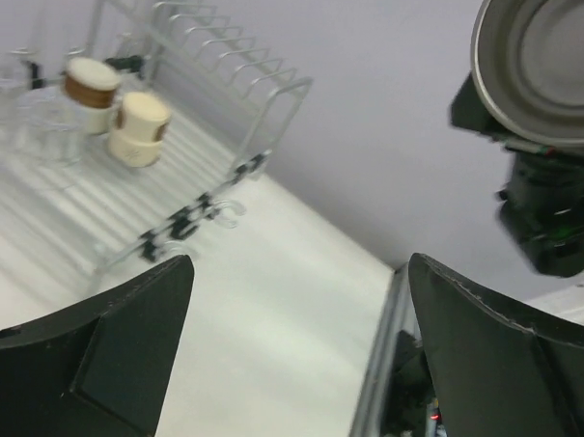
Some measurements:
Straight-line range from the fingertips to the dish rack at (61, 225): 442 mm.
